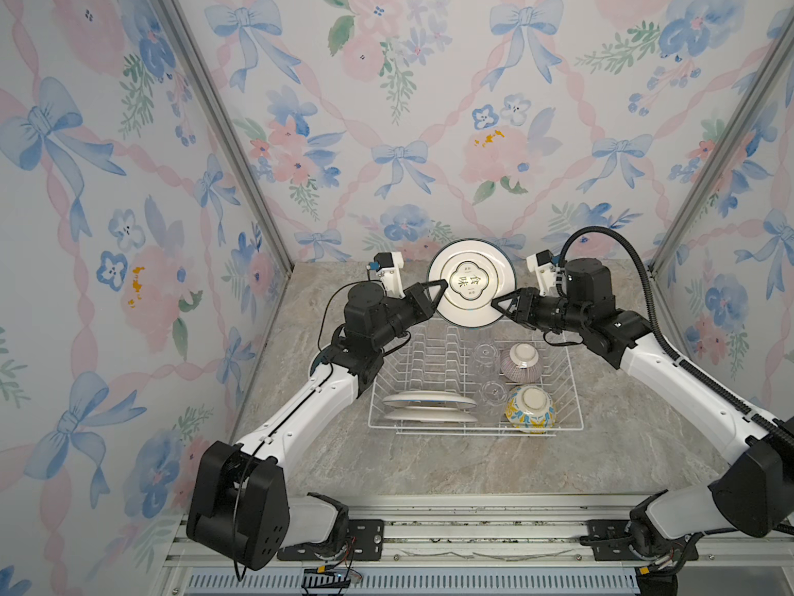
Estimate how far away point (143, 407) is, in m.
0.668
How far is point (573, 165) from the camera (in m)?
0.996
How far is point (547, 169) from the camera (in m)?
1.006
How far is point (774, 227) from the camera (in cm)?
80.8
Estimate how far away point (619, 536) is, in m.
0.755
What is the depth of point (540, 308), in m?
0.677
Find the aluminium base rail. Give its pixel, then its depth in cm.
(580, 543), 72.6 cm
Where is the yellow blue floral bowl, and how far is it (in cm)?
(529, 409), 85.4 cm
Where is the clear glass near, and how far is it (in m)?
(485, 399), 0.818 m
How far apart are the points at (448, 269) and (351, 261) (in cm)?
57.5
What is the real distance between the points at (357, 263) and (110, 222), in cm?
67.7
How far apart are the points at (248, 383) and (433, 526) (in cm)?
60.9
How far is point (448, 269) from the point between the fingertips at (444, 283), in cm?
2.8
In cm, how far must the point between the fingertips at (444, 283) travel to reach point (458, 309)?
5.9
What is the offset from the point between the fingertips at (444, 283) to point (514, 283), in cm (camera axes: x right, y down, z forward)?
14.0, 0.0, -0.8
